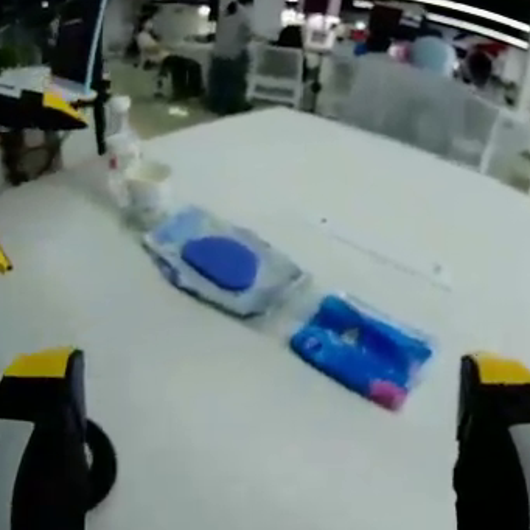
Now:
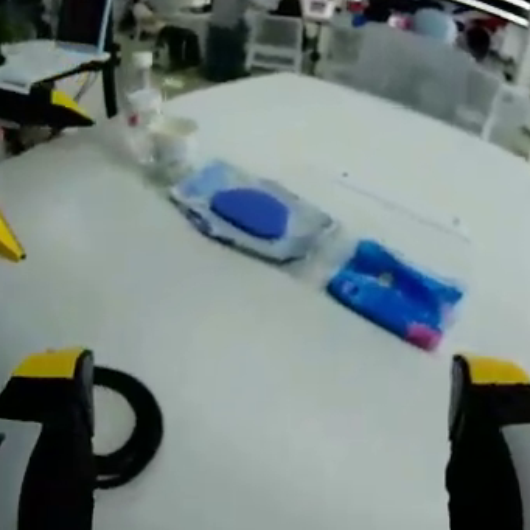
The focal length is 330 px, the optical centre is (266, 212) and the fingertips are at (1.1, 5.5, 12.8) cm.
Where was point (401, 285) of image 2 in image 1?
[367, 341]
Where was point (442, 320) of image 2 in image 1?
[408, 379]
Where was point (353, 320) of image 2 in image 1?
[315, 377]
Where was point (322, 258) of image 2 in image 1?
[287, 312]
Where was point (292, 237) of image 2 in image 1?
[259, 289]
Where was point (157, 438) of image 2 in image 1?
[111, 479]
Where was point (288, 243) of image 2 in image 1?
[253, 296]
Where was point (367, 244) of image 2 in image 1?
[331, 300]
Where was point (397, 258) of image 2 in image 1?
[363, 314]
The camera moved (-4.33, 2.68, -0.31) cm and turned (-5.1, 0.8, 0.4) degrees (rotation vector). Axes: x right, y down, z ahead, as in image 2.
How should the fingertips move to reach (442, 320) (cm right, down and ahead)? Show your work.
Same point in image 1: (408, 379)
Lens distortion: too large to triangulate
Depth by eye: about 28.5 cm
Right of the camera: about 17.6 cm
Down from the camera: about 10.9 cm
Offset = (right, down, depth) - fingertips = (17.6, 10.9, 28.5) - (1.1, 5.5, 12.8) = (16.5, 5.4, 15.7) cm
Is that point where the fingertips would close? no
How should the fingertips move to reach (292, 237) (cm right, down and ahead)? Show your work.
Same point in image 1: (259, 289)
Lens distortion: small
Corrected for the turn = (259, 289) rotated by (5.1, -0.8, -0.4) degrees = (255, 259)
Parallax in x = 255 - 292 = -37 px
Pixels from centre = 255 - 266 = -11 px
Depth = (focal length * move right - pixels from centre * move ahead) / parallax = (330 * (-4.33) - (-11) * (-0.31)) / (-37) = (-1428.9 - 3.41) / (-37) = -1432.31 / (-37) = 38.7 cm
Right of the camera = (x - centre x) * depth / focal length = (292 - 266) * 38.7 / 330 = 3.0 cm
Down from the camera = (y - centre y) * depth / focal length = (237 - 212) * 38.7 / 330 = 2.9 cm
Offset = (right, down, depth) - fingertips = (3.0, 2.9, 38.7) - (1.1, 5.5, 12.8) = (1.9, -2.6, 25.9) cm
Is that point where the fingertips would close? no
